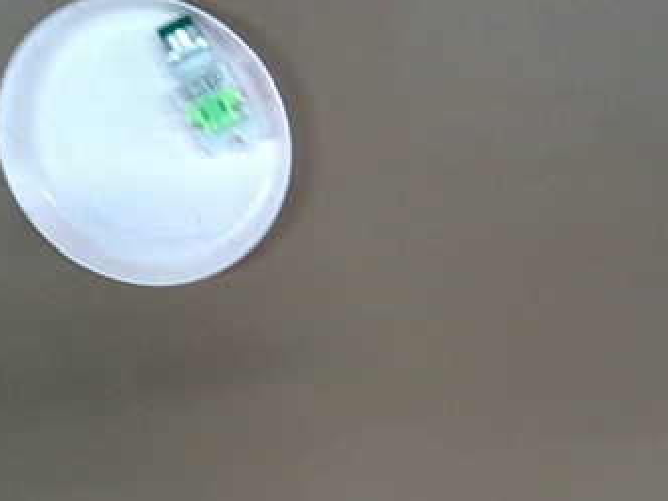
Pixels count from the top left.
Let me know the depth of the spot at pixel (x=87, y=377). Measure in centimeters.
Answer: The depth is 57.2 centimeters.
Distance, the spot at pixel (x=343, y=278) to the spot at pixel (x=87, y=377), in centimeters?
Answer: Roughly 20.0 centimeters.
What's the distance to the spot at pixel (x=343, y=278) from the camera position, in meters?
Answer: Roughly 0.549 meters from the viewpoint.
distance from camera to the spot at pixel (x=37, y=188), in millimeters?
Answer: I'd say 533 millimeters.
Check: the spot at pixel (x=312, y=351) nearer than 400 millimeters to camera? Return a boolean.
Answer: false
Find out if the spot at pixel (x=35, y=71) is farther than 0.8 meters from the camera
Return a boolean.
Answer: false
